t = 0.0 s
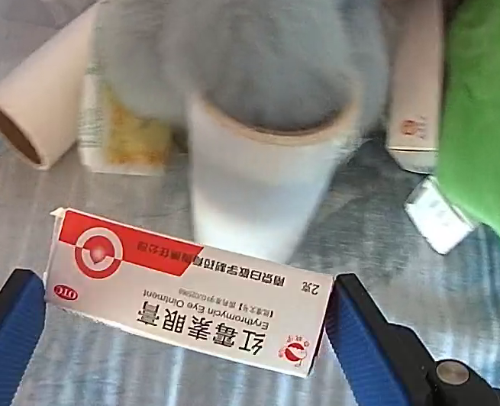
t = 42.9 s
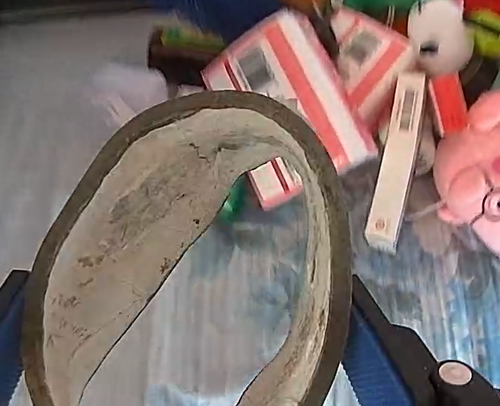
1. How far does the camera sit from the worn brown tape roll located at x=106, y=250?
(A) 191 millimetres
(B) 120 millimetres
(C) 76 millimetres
(B)
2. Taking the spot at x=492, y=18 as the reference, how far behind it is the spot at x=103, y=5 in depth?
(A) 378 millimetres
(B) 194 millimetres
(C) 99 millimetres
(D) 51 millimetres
(B)
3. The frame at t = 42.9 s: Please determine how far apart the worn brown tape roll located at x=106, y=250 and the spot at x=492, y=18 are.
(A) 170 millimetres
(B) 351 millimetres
(B)
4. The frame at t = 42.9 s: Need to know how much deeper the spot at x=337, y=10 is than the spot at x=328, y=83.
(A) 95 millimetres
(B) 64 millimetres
(A)
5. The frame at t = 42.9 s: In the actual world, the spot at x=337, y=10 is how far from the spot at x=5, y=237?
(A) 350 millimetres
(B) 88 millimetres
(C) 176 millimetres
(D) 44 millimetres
(A)
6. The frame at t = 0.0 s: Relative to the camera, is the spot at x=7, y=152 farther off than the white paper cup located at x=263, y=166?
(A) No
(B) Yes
(B)
